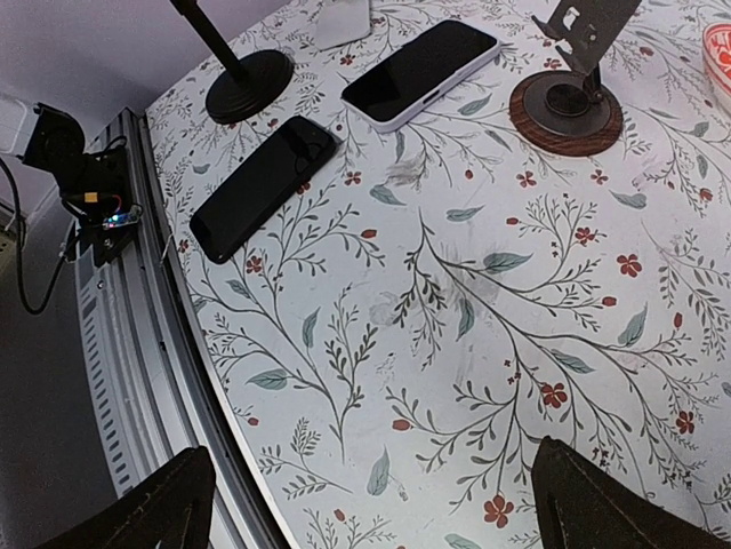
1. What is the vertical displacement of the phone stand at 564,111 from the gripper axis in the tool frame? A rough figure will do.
Up: 0.09 meters.
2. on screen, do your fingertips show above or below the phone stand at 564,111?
Below.
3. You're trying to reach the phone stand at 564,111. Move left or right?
Right.
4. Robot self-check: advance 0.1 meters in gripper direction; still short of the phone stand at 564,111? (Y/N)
Y.
